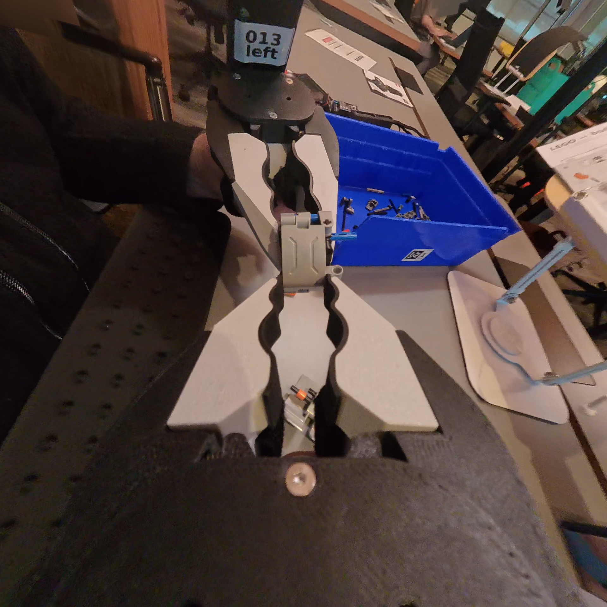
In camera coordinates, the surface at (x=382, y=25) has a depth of 125.8 centimetres.
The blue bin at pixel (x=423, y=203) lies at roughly 52.3 centimetres from the camera.
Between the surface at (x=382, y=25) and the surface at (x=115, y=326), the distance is 182.7 centimetres.
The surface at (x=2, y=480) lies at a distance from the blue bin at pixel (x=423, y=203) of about 64.5 centimetres.
